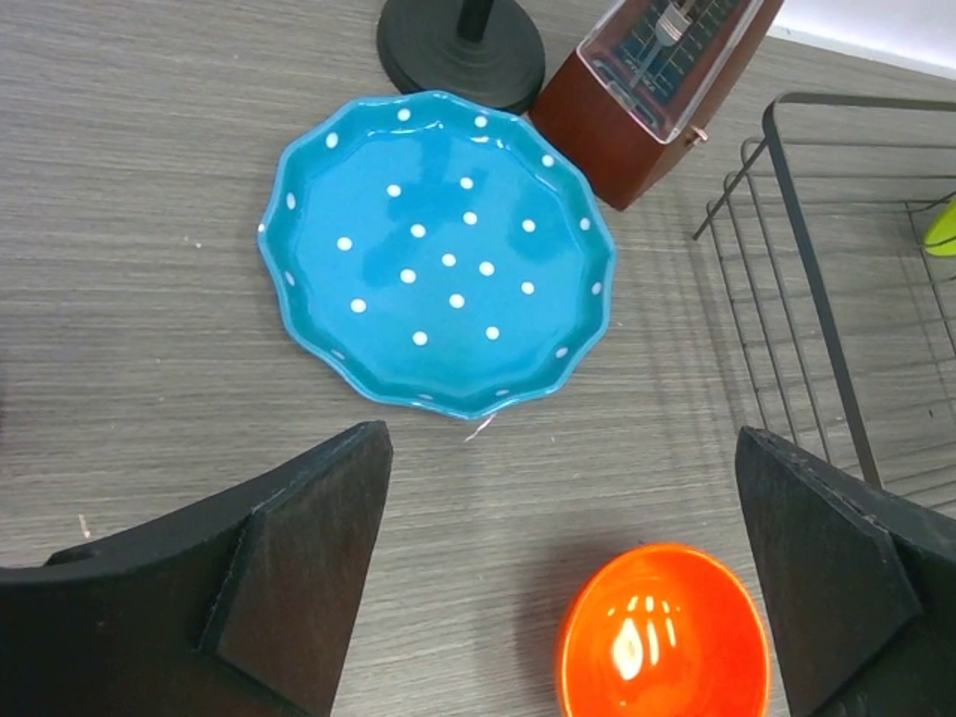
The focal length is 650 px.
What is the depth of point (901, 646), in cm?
7.6
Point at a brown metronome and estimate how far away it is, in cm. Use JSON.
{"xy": [631, 97], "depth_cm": 38.0}
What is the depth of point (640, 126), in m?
0.380
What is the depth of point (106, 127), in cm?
33.4
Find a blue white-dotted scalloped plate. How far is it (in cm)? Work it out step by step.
Location: (438, 247)
Endpoints: (270, 203), (608, 308)
Span in pixels = √((608 − 270)² + (308 − 203)²) = 354 px
True span ≈ 19.1 cm
Depth = focal length × true span ÷ span in pixels = 650 × 19.1 ÷ 354 = 35.1 cm
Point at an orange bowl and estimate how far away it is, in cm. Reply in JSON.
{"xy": [662, 656], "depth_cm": 33.1}
